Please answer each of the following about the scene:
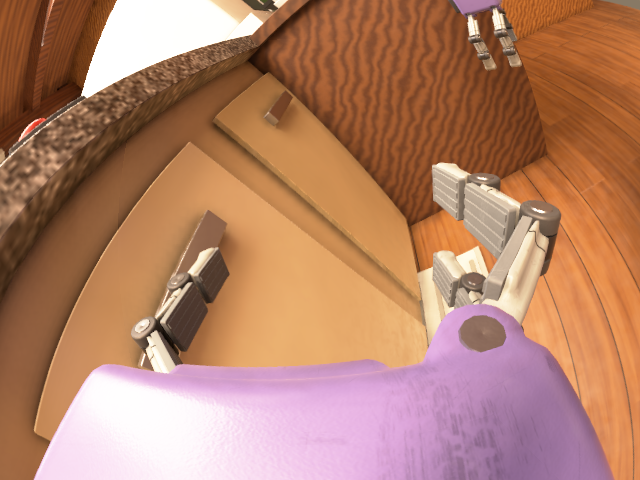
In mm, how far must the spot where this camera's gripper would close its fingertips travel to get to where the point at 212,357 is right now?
170

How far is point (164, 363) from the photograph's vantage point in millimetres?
71

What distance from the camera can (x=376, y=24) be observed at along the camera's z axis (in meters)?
0.487

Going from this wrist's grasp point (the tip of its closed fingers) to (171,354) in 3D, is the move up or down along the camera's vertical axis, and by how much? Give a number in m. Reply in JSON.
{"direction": "down", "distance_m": 0.039}

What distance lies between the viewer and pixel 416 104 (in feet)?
2.117

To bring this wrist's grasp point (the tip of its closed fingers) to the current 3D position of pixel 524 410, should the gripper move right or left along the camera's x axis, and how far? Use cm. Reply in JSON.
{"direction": "right", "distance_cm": 2.0}

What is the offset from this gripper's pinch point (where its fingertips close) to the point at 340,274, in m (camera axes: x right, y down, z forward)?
(0.033, 0.058, 0.305)

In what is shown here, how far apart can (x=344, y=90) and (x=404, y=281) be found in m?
0.565

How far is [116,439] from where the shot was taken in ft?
0.068

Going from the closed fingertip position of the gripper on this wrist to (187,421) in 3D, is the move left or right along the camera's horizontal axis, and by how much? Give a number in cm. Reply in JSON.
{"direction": "left", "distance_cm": 2.1}

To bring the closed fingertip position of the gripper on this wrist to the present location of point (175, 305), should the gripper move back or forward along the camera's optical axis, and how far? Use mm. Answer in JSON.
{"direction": "back", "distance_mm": 45}

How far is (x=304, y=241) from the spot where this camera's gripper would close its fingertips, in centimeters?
26.6

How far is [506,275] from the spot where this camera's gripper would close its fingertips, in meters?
0.111

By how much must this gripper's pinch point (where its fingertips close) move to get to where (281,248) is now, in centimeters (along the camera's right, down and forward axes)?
(-5.8, 0.9, 21.6)

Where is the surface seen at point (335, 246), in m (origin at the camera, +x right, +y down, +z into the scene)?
(0.031, 0.013, 0.513)

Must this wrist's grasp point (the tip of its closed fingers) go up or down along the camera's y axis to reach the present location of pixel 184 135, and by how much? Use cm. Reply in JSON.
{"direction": "up", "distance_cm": 15.7}

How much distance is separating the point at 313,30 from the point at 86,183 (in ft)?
2.062

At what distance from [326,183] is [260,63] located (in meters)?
0.410

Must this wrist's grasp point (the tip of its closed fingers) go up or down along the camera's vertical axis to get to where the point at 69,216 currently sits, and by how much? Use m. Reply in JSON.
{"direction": "up", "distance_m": 0.026}

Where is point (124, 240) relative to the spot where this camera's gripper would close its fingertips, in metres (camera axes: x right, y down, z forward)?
(-0.187, -0.002, 0.047)
